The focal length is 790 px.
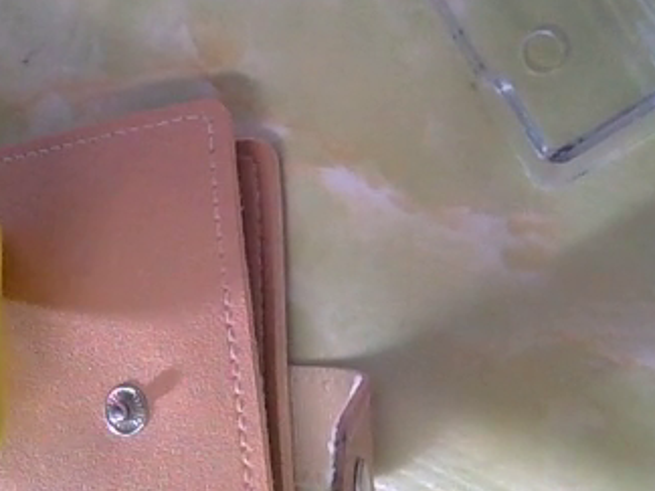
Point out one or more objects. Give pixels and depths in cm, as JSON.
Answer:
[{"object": "card holder", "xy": [108, 326], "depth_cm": 14.8}]

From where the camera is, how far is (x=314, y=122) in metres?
0.139

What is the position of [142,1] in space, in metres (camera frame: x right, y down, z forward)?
(-0.035, -0.047, 0.151)

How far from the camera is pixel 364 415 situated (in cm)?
13.3

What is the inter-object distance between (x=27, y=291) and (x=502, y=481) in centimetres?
9.5

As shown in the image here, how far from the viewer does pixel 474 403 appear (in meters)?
0.131

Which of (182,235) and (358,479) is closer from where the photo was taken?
(358,479)

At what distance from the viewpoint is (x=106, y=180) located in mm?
149

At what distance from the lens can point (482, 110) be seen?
12.7cm

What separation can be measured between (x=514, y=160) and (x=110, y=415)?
0.286ft

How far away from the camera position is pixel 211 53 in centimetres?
14.6

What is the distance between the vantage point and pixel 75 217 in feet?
0.495

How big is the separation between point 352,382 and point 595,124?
0.059 metres

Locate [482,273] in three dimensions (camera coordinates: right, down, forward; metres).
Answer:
(0.025, 0.005, 0.129)

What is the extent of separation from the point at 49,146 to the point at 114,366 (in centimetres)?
4.5

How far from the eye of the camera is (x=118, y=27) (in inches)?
6.04

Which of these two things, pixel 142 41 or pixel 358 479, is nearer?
pixel 358 479

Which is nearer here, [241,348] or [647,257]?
[647,257]
